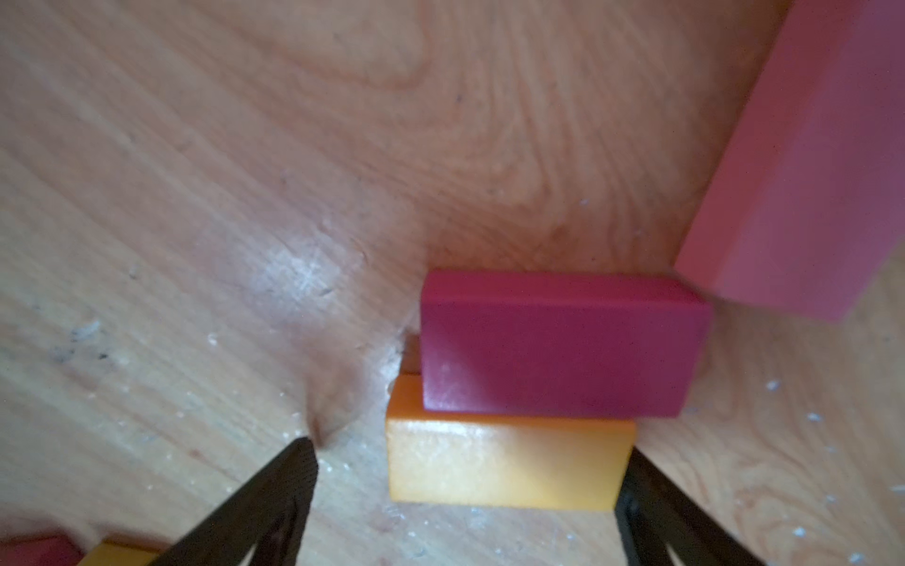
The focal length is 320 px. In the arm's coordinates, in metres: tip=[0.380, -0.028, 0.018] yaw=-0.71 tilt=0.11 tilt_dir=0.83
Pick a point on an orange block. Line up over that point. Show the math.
Orange block: pixel (505, 465)
Going straight down, the gripper lands at: (457, 454)
Error right in the image ≈ 0.012 m
Error up in the image ≈ 0.010 m (measured parallel to the ground, though from here the point appears below the landing spot)
Image right, in the arm's axes = (cos(yaw), sin(yaw)) = (cos(-0.71), sin(-0.71)) = (0.758, -0.652)
Image up, in the arm's axes = (-sin(yaw), cos(yaw)) = (0.652, 0.758)
Move = error right · image right + error up · image up = 0.012 · (0.758, -0.652) + 0.010 · (0.652, 0.758) = (0.016, 0.000) m
Goal = tip + move = (0.380, -0.028) + (0.016, 0.000) = (0.396, -0.028) m
Distance to move = √(0.016² + 0.000²) = 0.016 m
Already lined up (within 0.02 m)? 0.016 < 0.02, so yes
